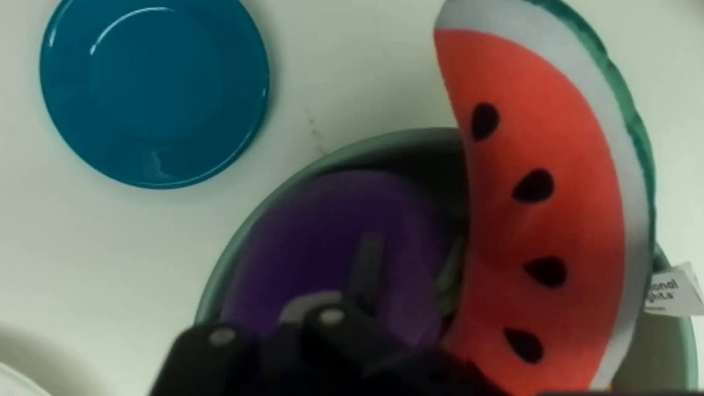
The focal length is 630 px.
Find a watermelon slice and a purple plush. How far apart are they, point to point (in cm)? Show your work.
Watermelon slice: pixel (557, 148), depth ≈ 14.7 cm
Purple plush: pixel (352, 203), depth ≈ 17.6 cm
Difference in the image plane ≈ 5.4 cm
Depth difference = 17.6 - 14.7 = 2.9 cm
Total distance = √(difference in the image plane² + depth difference²) = √(5.4² + 2.9²) = 6.1 cm
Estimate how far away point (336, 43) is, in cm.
28.4
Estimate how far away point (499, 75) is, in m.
0.149
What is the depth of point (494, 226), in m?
0.160
